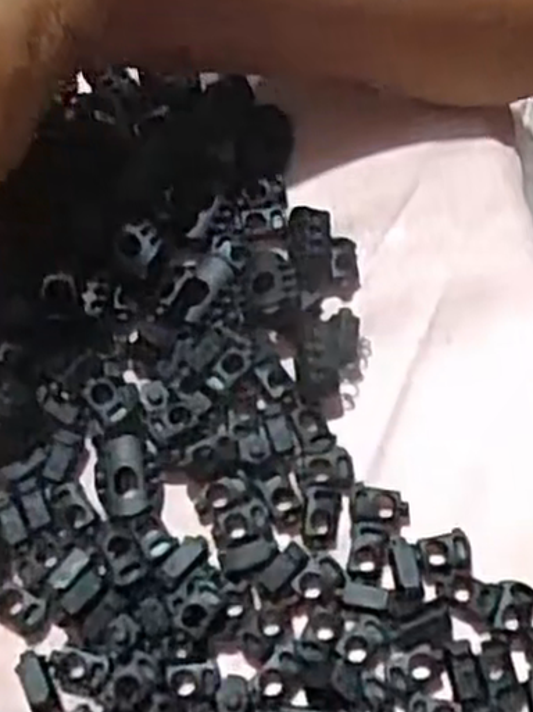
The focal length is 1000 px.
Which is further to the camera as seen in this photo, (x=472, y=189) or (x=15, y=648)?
(x=472, y=189)

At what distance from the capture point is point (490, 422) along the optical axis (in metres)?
0.28

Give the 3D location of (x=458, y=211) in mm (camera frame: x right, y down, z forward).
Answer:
(59, -44, 304)

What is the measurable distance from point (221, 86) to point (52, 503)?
132 mm

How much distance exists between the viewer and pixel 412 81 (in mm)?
300

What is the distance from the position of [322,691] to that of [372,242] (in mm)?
127

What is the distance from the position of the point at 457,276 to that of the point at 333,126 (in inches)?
2.42

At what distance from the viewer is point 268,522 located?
27.4cm

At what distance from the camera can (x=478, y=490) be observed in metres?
0.28

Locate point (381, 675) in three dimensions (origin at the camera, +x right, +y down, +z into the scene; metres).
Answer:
(0.029, 0.081, 0.262)

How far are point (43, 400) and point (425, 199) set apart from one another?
129 millimetres

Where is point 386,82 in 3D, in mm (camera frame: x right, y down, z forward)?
(37, -83, 300)

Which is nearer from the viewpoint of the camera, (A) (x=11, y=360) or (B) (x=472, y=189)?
(A) (x=11, y=360)

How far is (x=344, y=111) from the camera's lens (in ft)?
1.01

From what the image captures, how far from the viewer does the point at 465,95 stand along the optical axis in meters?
0.30

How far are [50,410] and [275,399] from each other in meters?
0.06

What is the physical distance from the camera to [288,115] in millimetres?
307

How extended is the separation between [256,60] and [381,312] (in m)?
0.08

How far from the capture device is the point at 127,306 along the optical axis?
0.29m

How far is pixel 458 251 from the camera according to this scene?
298mm

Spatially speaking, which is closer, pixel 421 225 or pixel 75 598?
pixel 75 598
